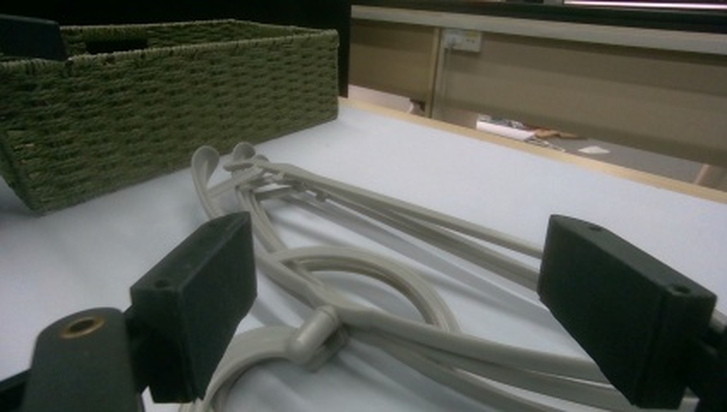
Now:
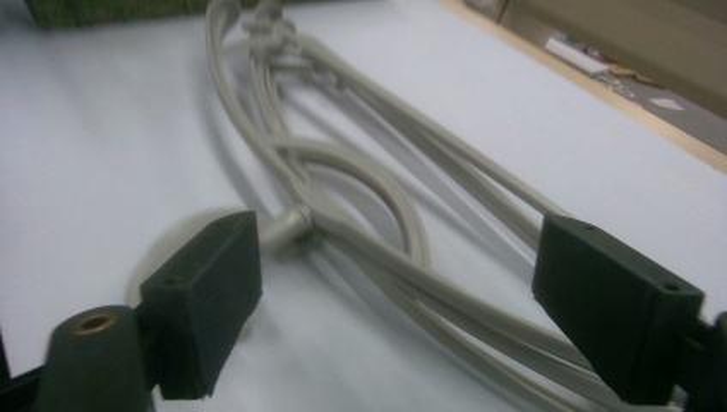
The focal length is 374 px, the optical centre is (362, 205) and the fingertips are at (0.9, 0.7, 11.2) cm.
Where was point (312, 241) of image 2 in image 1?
[340, 341]
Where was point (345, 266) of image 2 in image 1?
[376, 358]
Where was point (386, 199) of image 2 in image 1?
[399, 286]
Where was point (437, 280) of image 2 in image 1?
[467, 339]
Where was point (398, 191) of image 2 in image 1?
[406, 271]
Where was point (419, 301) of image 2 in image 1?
[456, 368]
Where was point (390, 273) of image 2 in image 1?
[422, 348]
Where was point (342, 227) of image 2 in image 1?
[368, 316]
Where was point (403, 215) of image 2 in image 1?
[420, 292]
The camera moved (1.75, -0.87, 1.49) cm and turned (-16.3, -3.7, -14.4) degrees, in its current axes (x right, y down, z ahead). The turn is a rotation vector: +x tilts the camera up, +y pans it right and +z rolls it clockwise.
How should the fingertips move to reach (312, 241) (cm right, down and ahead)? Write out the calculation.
Match in image 1: (340, 341)
Lens distortion: small
With the camera's turn undone = (340, 341) rotated by (16.3, 3.7, 14.4) degrees = (346, 224)
Shift in x = 346 − 312 = 34 px
Pixels from centre = 346 − 362 = -16 px
Depth = (focal length × move right − pixels from centre × move ahead) / shift = (374 × 1.75 − (-16) × 1.49) / 34 = (654.5 − (-23.84)) / 34 = 678.34 / 34 = 20.0 cm
Right of the camera = (x − centre x) × depth / focal length = (312 − 362) × 20.0 / 374 = -2.7 cm
Down from the camera = (y − centre y) × depth / focal length = (241 − 205) × 20.0 / 374 = 1.9 cm
From the fingertips = (right, down, depth) − fingertips = (-2.7, 1.9, 20.0) − (0.9, 0.7, 11.2) = (-3.6, 1.2, 8.8) cm
Would the fingertips close on that exact spot? no
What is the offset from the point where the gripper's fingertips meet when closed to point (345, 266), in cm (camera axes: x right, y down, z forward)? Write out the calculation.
Match in image 1: (376, 358)
Lens distortion: small
With the camera's turn undone = (376, 358) rotated by (16.3, 3.7, 14.4) degrees = (375, 247)
Shift in x = 375 − 345 = 30 px
Pixels from centre = 375 − 362 = 13 px
Depth = (focal length × move right − pixels from centre × move ahead) / shift = (374 × 1.75 − 13 × 1.49) / 30 = (654.5 − 19.37) / 30 = 635.13 / 30 = 21.2 cm
Right of the camera = (x − centre x) × depth / focal length = (345 − 362) × 21.2 / 374 = -1.0 cm
Down from the camera = (y − centre y) × depth / focal length = (266 − 205) × 21.2 / 374 = 3.5 cm
From the fingertips = (right, down, depth) − fingertips = (-1.0, 3.5, 21.2) − (0.9, 0.7, 11.2) = (-1.9, 2.8, 10.0) cm
Would the fingertips close on that exact spot? no
